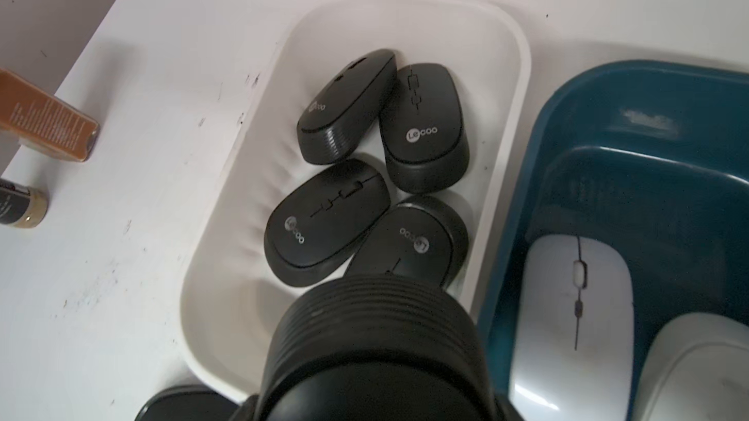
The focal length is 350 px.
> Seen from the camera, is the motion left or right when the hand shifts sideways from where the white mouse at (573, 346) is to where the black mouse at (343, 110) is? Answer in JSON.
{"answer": "left"}
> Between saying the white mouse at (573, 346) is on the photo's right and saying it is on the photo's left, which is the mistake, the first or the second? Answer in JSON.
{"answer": "the second"}
